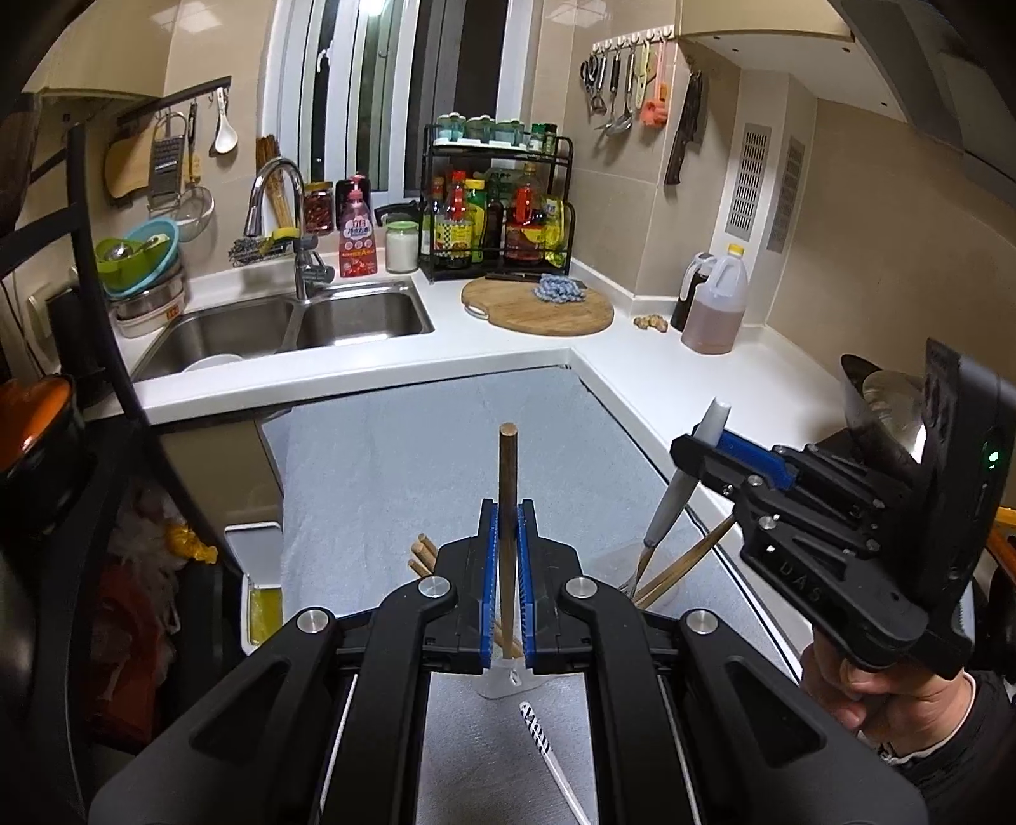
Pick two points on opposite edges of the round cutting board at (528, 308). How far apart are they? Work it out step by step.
Actual size ≈ 33.6 cm
Edge pixels: (462, 301), (613, 317)
Apparent size = √((613 − 462)² + (317 − 301)²) = 152 px
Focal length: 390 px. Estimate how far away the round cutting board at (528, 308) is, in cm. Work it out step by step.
Depth = focal length × actual size ÷ apparent size = 390 × 33.6 ÷ 152 = 86.2 cm
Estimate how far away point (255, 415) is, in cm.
56.8
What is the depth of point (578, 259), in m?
1.035
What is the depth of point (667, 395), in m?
0.622
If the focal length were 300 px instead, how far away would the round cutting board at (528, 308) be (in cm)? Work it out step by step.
Depth = focal length × actual size ÷ apparent size = 300 × 33.6 ÷ 152 = 66.3 cm
